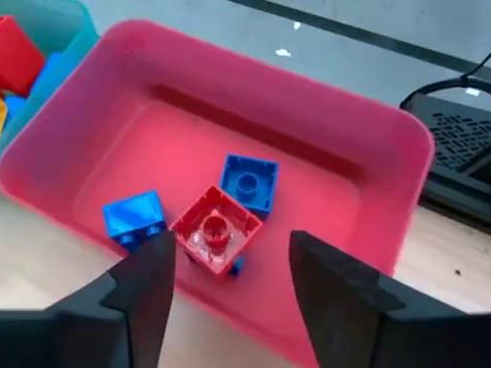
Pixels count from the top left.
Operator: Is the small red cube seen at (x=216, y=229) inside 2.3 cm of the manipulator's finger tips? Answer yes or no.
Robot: no
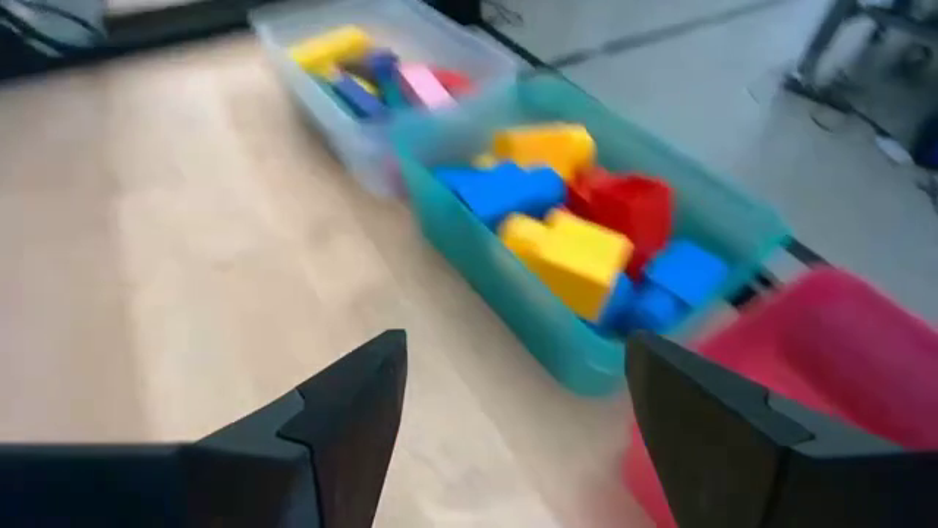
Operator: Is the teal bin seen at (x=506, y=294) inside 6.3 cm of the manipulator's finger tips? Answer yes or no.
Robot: no
